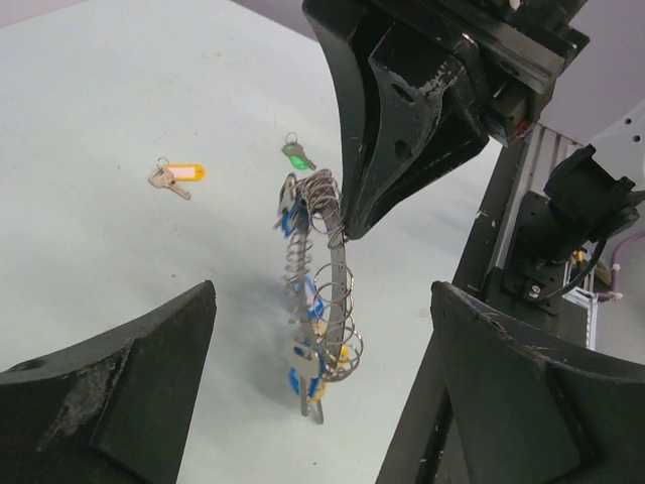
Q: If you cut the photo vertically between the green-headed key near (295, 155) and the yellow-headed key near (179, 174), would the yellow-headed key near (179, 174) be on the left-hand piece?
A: yes
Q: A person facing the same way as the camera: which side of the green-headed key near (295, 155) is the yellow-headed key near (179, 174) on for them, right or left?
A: left
